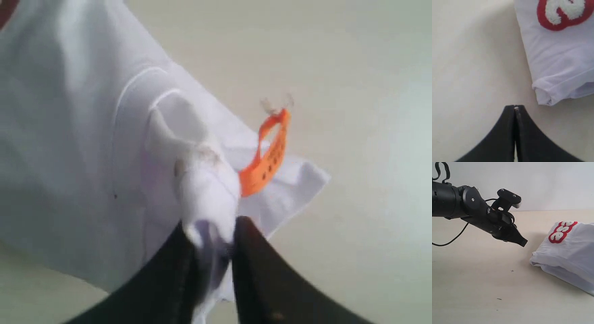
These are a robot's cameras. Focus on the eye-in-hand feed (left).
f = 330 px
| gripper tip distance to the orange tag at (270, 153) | 21.8 cm |
